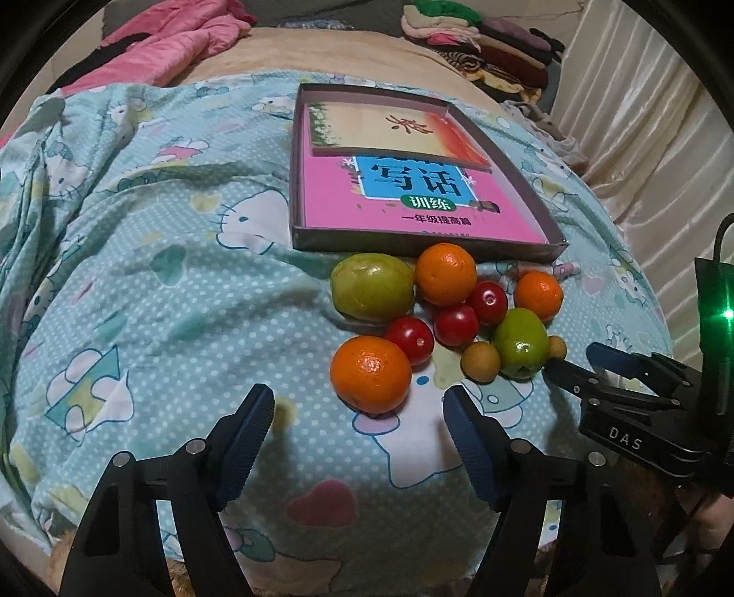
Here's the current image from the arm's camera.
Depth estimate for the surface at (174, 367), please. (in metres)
It's 0.122 metres away.
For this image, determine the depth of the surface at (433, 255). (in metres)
The surface at (433, 255) sits about 0.158 metres away.
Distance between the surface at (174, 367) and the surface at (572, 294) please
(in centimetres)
Roughly 31.3 centimetres.
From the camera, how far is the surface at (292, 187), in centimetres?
16.7 centimetres or so.
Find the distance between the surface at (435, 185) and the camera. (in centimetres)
23.9 centimetres from the camera.
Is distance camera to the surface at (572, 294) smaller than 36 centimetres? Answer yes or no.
Yes.
